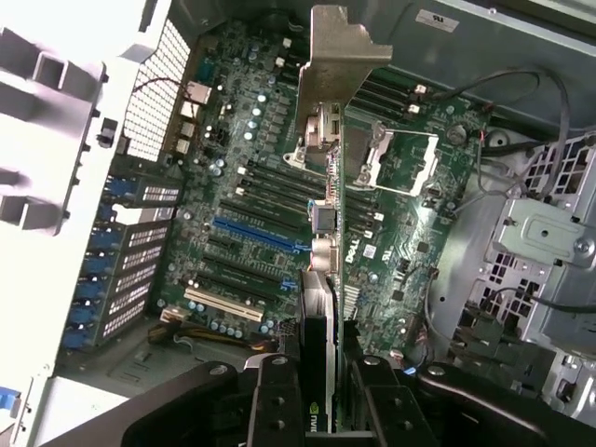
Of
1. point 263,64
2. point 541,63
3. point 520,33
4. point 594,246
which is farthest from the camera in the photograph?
point 263,64

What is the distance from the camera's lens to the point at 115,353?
1.005 feet

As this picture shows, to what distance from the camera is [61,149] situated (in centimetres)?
40.3

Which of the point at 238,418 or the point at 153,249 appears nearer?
the point at 238,418

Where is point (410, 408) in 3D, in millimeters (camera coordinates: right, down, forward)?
(25, 40, 81)

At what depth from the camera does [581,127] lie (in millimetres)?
364

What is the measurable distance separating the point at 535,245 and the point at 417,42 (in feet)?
0.666

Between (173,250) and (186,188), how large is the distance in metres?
0.069

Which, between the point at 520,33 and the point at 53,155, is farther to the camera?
the point at 53,155

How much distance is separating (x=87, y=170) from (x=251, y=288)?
0.206 m

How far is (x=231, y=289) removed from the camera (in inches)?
15.51

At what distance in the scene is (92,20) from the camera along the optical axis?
39.8 cm

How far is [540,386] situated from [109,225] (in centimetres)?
39.3

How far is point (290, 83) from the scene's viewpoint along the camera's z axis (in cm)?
38.2

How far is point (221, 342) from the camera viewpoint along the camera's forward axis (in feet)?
1.284

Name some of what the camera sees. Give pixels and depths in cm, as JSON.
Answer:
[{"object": "drive cage", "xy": [545, 241], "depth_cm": 31.4}, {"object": "gpu", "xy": [321, 307], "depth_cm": 13.4}]

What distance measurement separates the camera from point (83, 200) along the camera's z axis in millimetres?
243

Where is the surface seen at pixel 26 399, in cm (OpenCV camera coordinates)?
(-19.2, 12.2, 25.8)
